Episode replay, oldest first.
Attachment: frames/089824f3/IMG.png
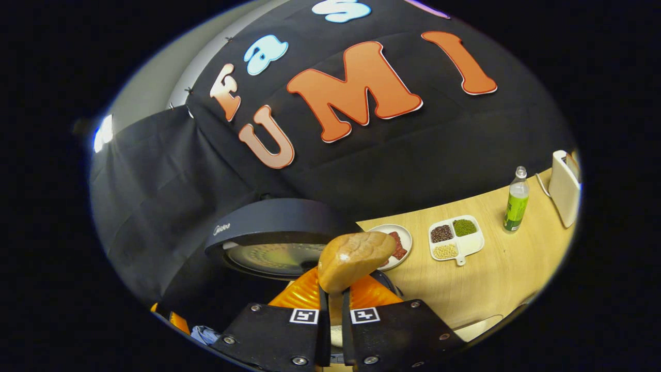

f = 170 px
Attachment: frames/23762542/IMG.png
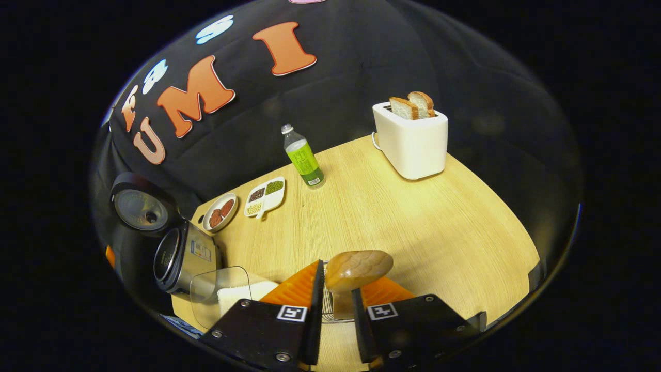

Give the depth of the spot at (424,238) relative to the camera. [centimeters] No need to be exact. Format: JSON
{"result_cm": 25}
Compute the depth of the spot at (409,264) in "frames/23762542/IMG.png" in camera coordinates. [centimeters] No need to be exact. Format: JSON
{"result_cm": 23}
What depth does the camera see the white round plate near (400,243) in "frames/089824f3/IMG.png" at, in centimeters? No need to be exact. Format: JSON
{"result_cm": 48}
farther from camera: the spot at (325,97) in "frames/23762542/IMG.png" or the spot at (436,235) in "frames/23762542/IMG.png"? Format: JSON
{"result": "spot at (325,97) in \"frames/23762542/IMG.png\""}
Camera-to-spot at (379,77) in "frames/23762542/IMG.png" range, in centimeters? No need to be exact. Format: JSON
{"result_cm": 48}
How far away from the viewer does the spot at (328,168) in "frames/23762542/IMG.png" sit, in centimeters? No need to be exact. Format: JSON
{"result_cm": 55}
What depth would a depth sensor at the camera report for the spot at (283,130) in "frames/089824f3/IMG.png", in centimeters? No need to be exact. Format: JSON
{"result_cm": 57}
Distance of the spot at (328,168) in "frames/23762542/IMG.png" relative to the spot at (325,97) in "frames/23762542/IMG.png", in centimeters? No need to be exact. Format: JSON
{"result_cm": 31}
